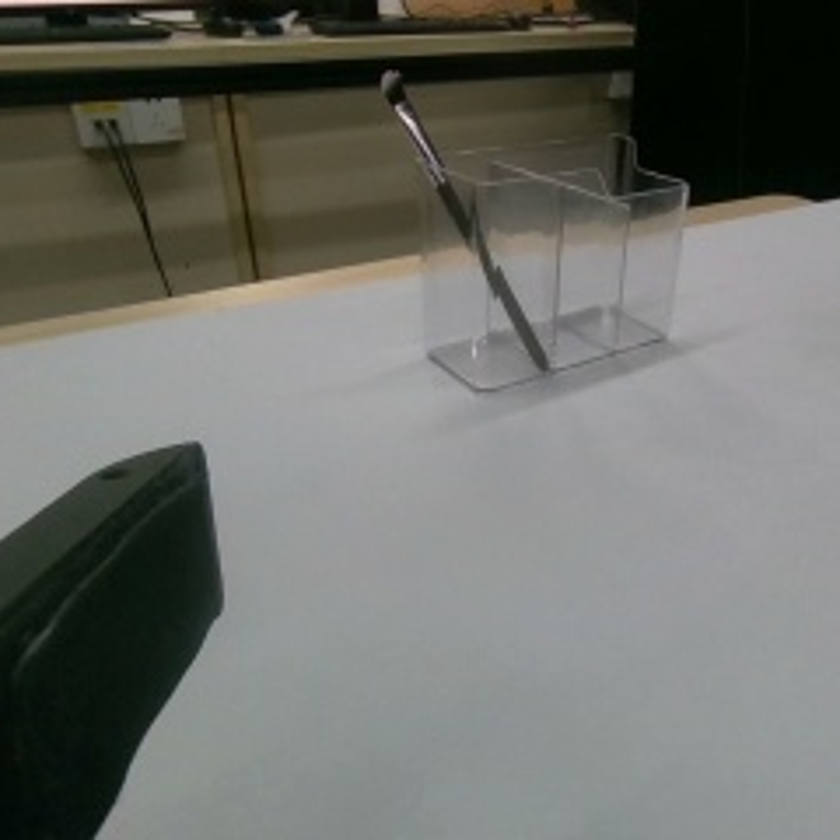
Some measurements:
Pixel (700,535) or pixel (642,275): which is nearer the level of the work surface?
pixel (700,535)
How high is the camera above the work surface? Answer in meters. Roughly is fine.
0.17 m
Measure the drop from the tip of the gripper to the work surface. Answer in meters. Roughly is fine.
0.11 m
